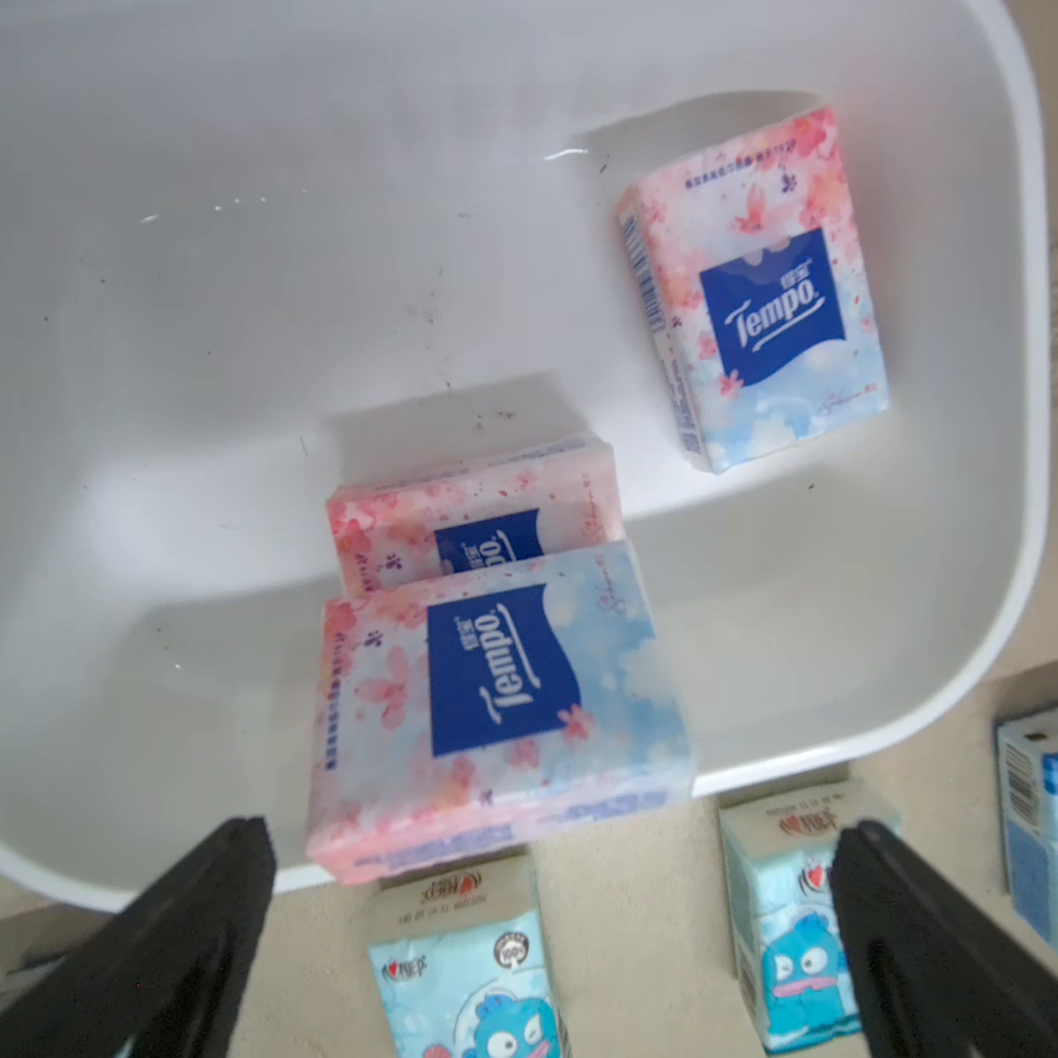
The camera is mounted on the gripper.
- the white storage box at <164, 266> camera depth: 15.5cm
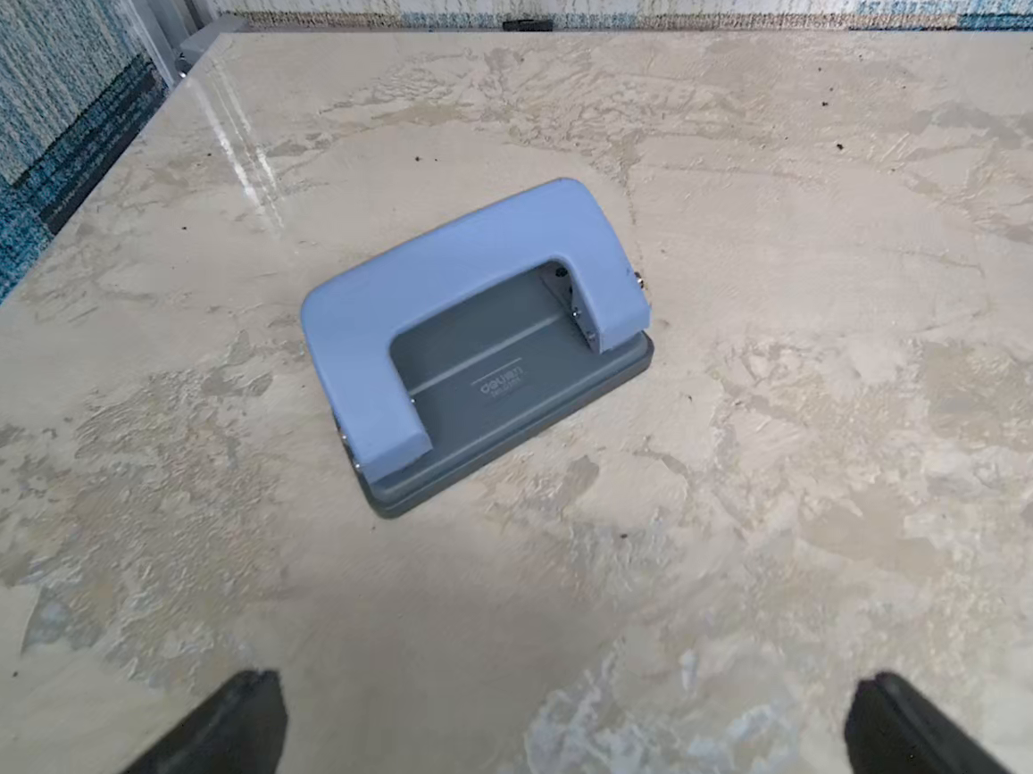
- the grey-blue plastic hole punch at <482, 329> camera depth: 20.3cm
